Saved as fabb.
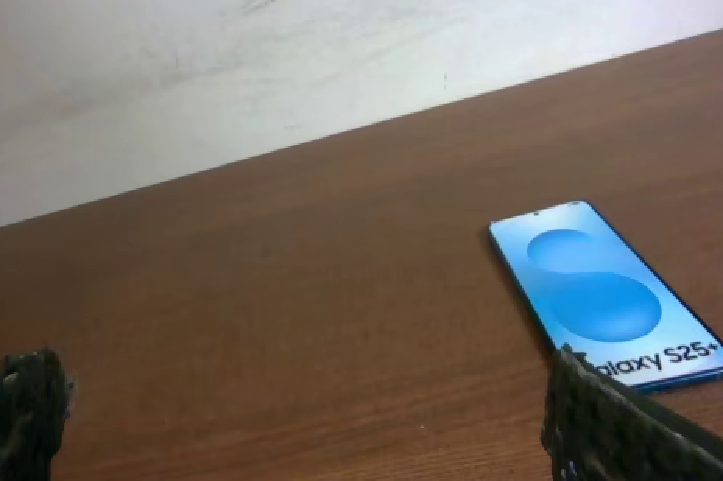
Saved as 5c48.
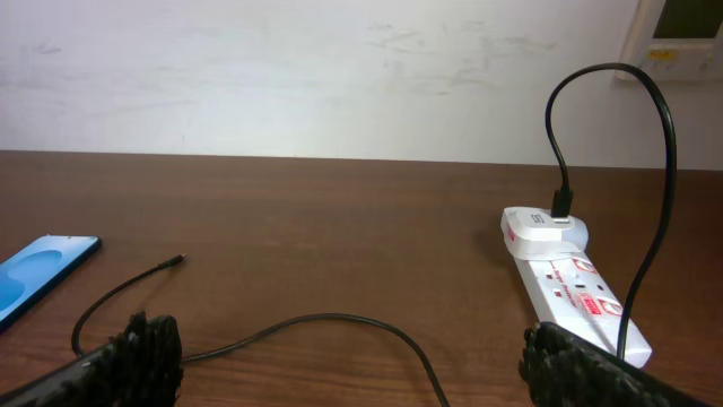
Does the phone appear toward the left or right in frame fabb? right
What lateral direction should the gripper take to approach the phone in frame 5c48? left
